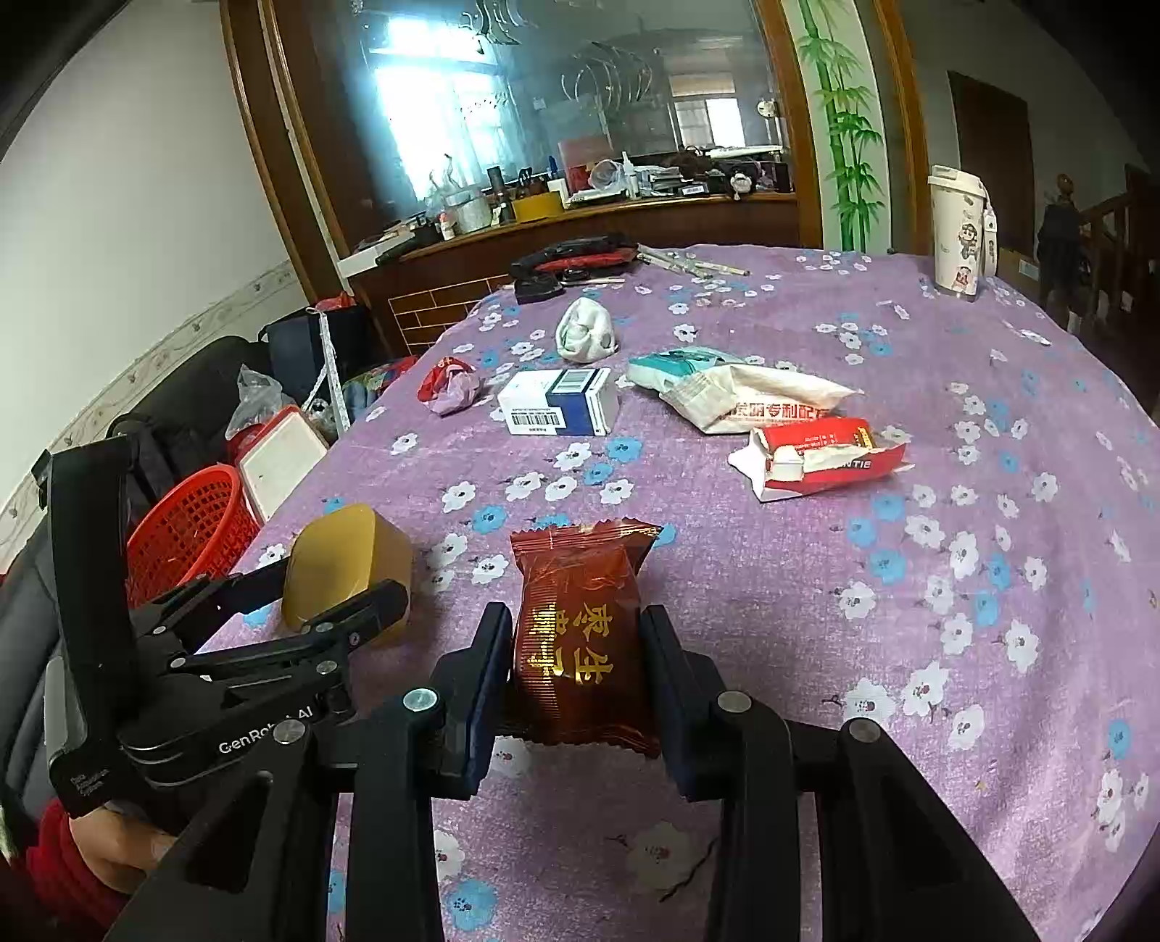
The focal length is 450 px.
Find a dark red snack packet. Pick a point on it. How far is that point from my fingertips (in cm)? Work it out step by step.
Where the fingertips would meet: at (575, 622), depth ≈ 12.9 cm
Dark red snack packet: at (577, 624), depth ≈ 10.4 cm
Forward = object depth − fingertip depth = 10.4 − 12.9 = -2.5 cm
Right of the fingertips ≈ 0.0 cm
Down from the fingertips ≈ -0.7 cm
Distance = √(forward² + right² + down²) = √((-2.5)² + 0.0² + (-0.7)²) = 2.6 cm
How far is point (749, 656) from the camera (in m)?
0.16
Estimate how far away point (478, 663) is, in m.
0.09
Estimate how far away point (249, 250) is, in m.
1.12
